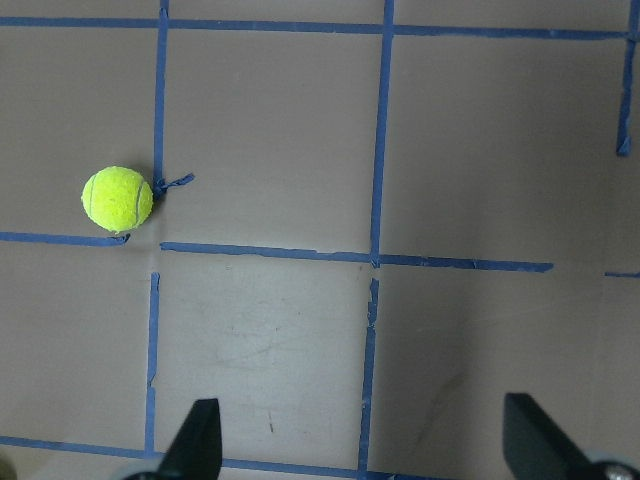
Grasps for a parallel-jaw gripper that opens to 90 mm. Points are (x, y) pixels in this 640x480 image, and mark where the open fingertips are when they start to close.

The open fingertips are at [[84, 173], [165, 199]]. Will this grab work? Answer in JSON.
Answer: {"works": true}

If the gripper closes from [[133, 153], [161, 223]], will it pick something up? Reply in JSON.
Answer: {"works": false, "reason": "slips"}

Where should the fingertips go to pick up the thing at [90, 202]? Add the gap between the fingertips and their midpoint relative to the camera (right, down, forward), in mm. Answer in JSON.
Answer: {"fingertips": [[121, 240], [123, 157]], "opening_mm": 86, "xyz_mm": [-209, -41, 478]}

